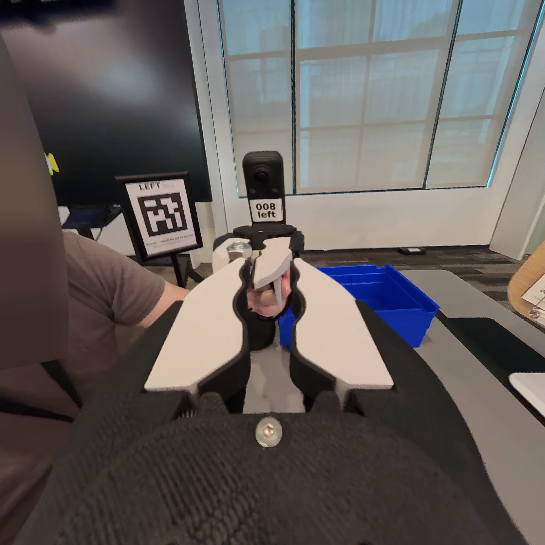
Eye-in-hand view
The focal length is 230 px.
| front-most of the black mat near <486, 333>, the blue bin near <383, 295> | The black mat. |
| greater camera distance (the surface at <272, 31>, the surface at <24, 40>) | The surface at <272, 31>. |
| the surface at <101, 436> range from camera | 5.3 centimeters. |
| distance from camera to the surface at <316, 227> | 297.3 centimeters. |
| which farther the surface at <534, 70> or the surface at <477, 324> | The surface at <534, 70>. |
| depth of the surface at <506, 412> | 33.8 centimeters. |
